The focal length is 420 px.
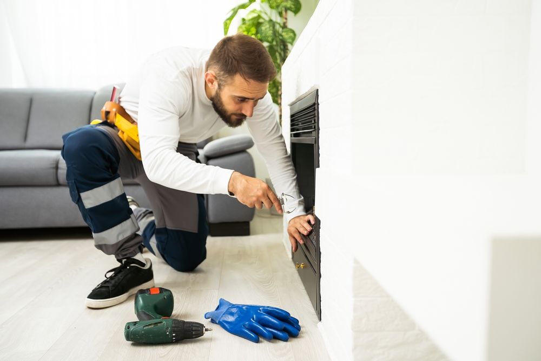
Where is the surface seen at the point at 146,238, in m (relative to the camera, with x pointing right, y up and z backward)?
(-0.61, -0.29, -2.11)

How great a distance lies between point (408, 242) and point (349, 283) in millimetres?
573

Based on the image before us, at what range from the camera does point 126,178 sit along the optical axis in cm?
200

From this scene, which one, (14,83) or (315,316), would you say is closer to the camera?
(315,316)

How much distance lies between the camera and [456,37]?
900 mm

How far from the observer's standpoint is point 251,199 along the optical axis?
1397mm

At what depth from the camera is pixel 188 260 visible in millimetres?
1963

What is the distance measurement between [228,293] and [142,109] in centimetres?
78

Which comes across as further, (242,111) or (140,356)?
(242,111)

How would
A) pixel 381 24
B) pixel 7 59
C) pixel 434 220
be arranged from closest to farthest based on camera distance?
pixel 434 220
pixel 381 24
pixel 7 59

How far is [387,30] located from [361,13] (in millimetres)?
66

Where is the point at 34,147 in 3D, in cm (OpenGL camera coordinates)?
(-181, 25, -325)

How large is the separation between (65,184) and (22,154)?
1.16 ft

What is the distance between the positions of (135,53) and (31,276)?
236 centimetres

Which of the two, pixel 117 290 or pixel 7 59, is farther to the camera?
pixel 7 59

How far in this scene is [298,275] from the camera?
192 centimetres

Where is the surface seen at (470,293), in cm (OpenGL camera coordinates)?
(16, -9, -34)

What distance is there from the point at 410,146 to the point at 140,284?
1.26 metres

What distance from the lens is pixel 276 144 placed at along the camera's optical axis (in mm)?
1840

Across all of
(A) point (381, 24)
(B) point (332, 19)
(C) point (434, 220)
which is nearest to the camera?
(C) point (434, 220)

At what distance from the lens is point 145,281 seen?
5.75ft

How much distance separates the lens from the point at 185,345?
125cm

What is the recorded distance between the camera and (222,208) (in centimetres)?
273
